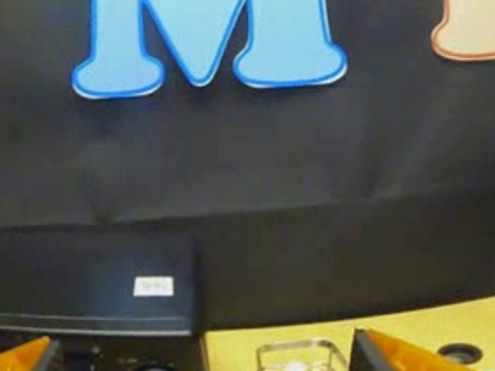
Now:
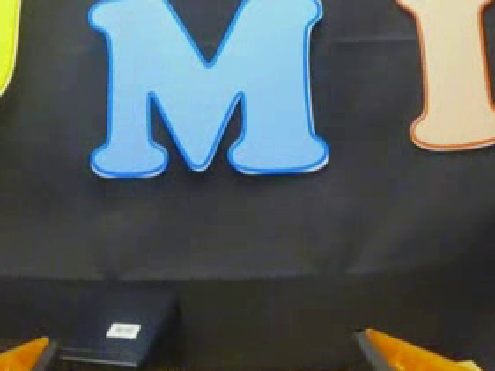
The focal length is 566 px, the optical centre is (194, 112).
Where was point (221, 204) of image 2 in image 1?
[227, 125]
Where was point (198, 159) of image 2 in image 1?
[199, 72]
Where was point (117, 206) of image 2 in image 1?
[105, 133]
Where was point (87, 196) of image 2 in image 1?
[69, 122]
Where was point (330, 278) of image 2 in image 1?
[355, 208]
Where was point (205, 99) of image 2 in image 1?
[205, 2]
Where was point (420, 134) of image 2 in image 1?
[441, 42]
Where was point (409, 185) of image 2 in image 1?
[433, 98]
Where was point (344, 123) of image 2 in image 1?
[361, 29]
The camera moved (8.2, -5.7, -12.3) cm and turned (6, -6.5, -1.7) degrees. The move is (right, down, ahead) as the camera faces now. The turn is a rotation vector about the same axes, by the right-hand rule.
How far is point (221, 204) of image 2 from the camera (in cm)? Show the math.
Match in image 1: (227, 125)
Lens distortion: too large to triangulate
Depth by eye: about 81.5 cm
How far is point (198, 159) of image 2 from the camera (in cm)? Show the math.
Match in image 1: (199, 72)
Lens distortion: too large to triangulate
Depth by eye: about 82.2 cm
